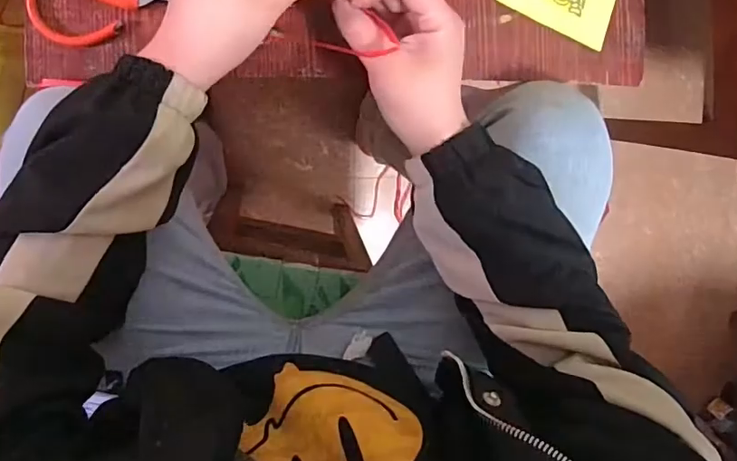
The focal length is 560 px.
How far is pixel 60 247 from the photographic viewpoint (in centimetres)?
29.9

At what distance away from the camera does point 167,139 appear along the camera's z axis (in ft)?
1.068

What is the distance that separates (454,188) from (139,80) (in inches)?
8.70

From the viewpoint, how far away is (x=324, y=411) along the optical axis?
326 millimetres

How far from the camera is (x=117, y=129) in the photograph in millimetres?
302

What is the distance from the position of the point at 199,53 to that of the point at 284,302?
0.359 m

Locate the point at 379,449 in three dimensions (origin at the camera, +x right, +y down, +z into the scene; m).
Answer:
(0.008, 0.116, 0.278)

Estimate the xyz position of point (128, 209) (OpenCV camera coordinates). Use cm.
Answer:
(-14.8, -1.1, 32.2)

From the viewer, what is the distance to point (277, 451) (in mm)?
325

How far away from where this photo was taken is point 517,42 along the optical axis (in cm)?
48.9

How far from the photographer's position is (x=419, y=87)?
1.213ft

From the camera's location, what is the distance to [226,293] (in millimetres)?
477

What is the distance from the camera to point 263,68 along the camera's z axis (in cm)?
44.7

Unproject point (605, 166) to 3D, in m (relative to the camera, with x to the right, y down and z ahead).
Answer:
(0.213, -0.051, 0.460)
